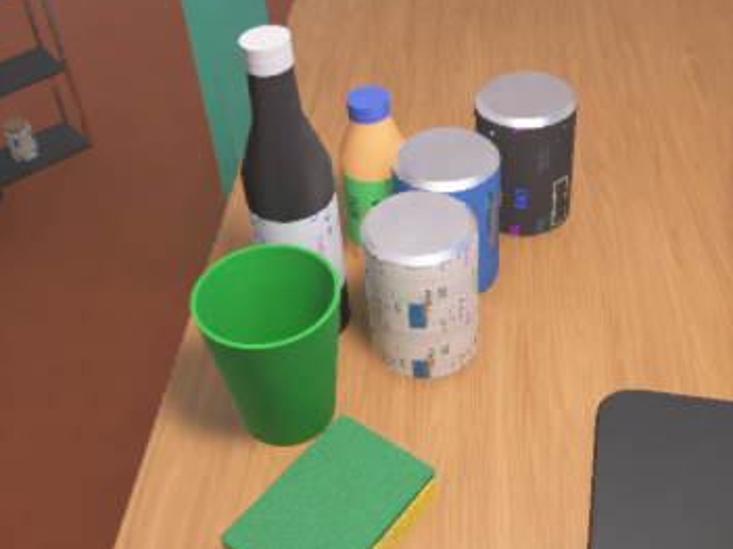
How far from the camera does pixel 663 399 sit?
603 millimetres

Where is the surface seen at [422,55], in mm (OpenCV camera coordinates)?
(58, -228, 968)

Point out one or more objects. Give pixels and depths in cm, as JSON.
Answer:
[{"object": "bottle", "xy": [287, 159], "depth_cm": 57.2}, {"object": "sponge", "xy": [328, 520], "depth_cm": 53.3}, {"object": "can", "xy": [529, 149], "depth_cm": 68.1}]

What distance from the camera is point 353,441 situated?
0.572 metres

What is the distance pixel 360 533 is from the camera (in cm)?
52.6

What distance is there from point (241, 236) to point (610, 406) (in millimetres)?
327

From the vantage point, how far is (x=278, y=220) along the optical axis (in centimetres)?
59.5

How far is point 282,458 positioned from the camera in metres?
0.602

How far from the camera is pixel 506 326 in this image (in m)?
0.673

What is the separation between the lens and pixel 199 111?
105.10 inches

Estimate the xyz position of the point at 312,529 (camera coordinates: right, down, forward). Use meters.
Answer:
(-0.031, 0.142, 0.530)

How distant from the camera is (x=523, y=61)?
3.088 feet

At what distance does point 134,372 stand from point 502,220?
1.352 m
